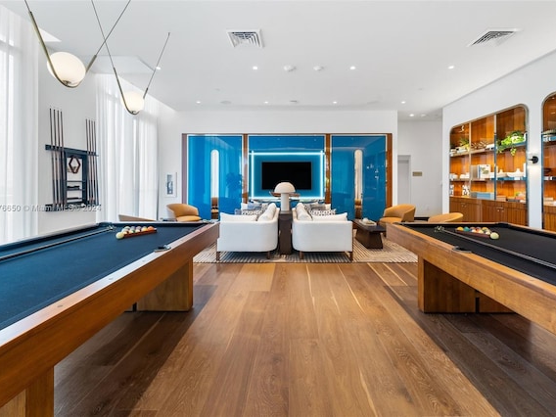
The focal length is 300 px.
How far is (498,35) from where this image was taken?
3.90 metres

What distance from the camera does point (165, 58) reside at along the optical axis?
482 centimetres

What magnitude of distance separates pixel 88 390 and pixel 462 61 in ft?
20.1

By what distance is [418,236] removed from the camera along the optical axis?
2.63 meters

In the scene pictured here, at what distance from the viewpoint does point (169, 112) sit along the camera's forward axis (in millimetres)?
8305

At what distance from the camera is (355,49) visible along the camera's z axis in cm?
434

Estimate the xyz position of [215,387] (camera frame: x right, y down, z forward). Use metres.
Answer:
(-0.38, 1.09, 1.82)

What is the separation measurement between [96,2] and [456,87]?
6223mm

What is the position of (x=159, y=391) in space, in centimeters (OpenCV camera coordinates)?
(-71, 109, 180)

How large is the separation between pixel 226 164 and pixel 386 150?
4.41 metres

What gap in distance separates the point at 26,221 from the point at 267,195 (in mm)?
5374

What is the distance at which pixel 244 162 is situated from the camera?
829cm

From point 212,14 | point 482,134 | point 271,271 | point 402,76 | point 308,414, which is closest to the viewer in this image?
point 308,414

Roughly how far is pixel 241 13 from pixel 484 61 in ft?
13.0

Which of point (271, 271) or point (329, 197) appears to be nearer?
point (271, 271)

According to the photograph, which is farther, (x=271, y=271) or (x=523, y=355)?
(x=271, y=271)

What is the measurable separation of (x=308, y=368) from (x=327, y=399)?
1.03 feet

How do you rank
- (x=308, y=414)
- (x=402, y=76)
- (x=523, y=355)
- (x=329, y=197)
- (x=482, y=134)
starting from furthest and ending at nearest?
(x=329, y=197)
(x=482, y=134)
(x=402, y=76)
(x=523, y=355)
(x=308, y=414)

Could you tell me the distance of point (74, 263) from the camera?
1.80 m

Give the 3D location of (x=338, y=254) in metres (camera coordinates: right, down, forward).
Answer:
(1.09, 0.82, 5.31)

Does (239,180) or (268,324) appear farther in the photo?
(239,180)

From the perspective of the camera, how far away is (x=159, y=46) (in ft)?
14.5

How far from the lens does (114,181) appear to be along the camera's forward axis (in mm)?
6004
